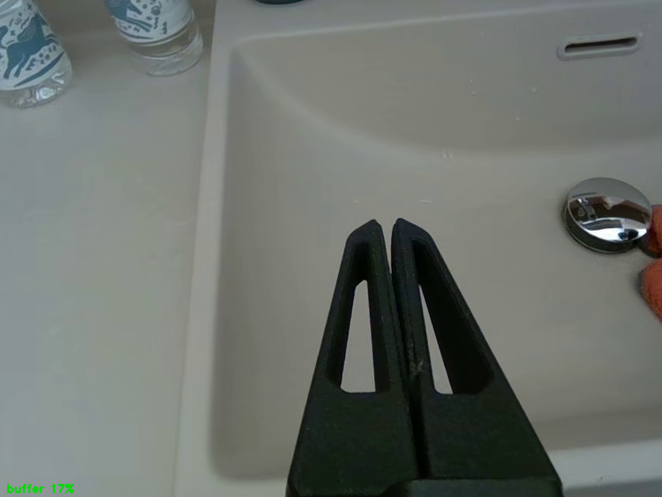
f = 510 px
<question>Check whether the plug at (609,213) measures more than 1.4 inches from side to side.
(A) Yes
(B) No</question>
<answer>A</answer>
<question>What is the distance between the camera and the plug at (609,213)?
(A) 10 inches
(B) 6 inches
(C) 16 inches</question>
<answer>C</answer>
